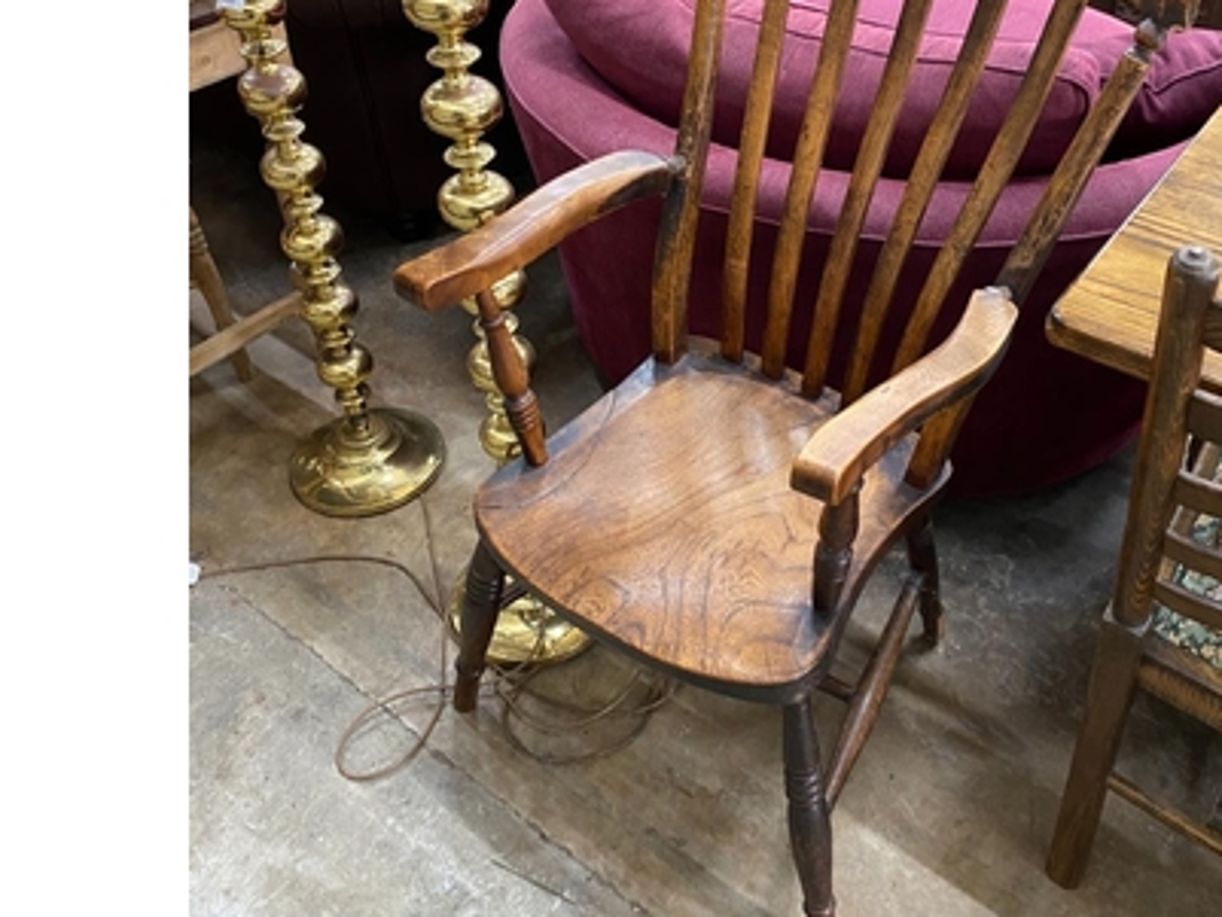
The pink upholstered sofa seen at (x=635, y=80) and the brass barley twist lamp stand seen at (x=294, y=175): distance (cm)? 45.4 centimeters
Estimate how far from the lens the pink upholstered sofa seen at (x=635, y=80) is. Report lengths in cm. Close to 184.4 centimeters.
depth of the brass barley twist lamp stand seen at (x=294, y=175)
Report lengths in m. Close to 1.902 meters.
